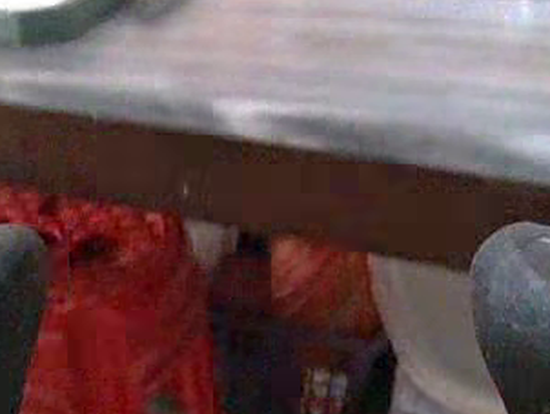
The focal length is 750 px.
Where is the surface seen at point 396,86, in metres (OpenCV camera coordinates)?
(0.064, -0.065, 0.407)

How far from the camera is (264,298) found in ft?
3.340

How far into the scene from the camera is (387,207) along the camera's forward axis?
37.8 centimetres

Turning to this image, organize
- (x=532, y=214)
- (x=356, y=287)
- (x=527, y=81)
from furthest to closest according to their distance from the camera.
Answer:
(x=356, y=287) → (x=527, y=81) → (x=532, y=214)

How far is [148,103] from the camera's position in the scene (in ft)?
1.246

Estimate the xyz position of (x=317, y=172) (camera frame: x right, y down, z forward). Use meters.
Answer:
(0.021, -0.017, 0.372)

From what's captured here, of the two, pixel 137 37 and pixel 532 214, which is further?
pixel 137 37

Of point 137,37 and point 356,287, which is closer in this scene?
point 137,37

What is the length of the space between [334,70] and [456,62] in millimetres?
76

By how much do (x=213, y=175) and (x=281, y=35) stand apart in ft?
0.435

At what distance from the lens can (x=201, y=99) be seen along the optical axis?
1.251 feet

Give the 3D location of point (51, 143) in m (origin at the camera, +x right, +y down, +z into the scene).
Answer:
(-0.124, -0.035, 0.402)

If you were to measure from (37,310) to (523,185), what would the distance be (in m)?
0.293

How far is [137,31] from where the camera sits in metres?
0.473

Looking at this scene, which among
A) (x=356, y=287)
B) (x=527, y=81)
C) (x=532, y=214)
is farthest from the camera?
(x=356, y=287)

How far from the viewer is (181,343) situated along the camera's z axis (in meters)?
0.724

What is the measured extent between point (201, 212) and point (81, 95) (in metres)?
0.090

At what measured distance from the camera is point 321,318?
39.69 inches

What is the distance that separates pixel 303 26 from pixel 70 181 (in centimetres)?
19.0

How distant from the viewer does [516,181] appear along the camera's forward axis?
350mm

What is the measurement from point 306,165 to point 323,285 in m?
0.631

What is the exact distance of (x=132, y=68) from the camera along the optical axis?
418mm
